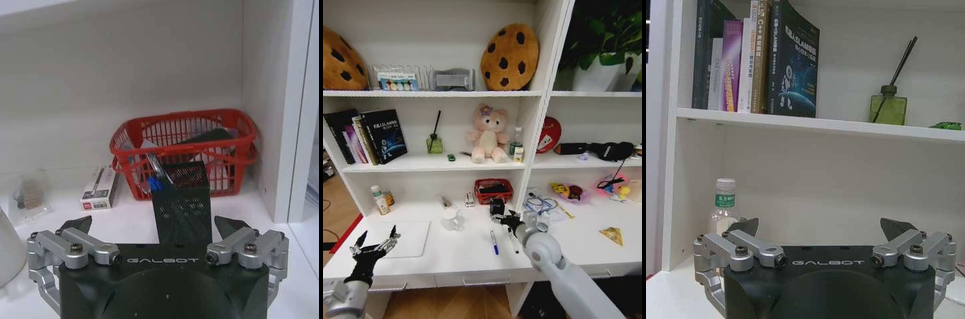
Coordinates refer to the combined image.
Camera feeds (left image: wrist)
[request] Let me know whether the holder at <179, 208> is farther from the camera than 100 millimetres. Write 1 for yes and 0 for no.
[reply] 1
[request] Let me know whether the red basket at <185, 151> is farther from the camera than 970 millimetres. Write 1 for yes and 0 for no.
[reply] 0
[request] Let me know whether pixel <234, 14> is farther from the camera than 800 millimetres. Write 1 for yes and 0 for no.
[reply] 0
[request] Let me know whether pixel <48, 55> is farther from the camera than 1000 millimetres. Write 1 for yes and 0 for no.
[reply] 0
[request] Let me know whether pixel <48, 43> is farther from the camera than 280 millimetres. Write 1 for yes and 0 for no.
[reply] 1
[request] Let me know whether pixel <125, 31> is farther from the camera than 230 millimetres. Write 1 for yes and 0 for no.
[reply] 1
